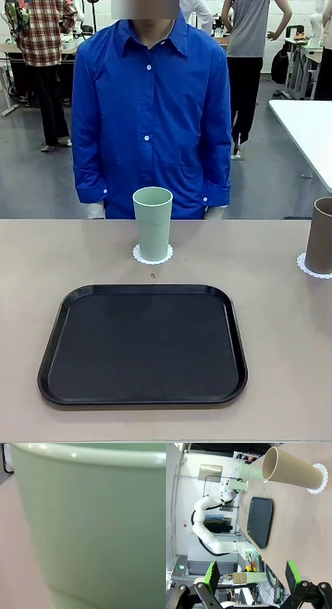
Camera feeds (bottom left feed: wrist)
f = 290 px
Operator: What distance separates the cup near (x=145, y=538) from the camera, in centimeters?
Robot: ~5.7 centimeters
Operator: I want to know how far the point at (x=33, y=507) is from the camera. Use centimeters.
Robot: ~6.6 centimeters
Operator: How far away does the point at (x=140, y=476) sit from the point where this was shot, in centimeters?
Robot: ~5.1 centimeters
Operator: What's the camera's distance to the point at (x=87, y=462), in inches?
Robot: ~2.1 inches
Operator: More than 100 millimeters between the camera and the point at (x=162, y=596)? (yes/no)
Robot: no
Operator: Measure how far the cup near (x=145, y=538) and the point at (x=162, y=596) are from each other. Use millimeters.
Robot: ~18 millimeters
